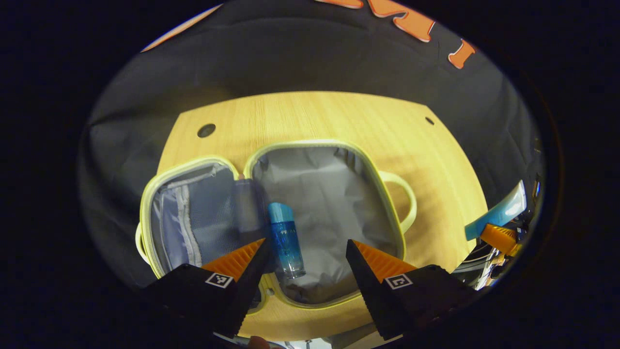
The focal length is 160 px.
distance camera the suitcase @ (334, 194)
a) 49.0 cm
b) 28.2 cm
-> b)
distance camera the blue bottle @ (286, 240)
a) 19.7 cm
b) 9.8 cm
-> a)
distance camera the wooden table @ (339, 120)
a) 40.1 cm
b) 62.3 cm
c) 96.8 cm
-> a)
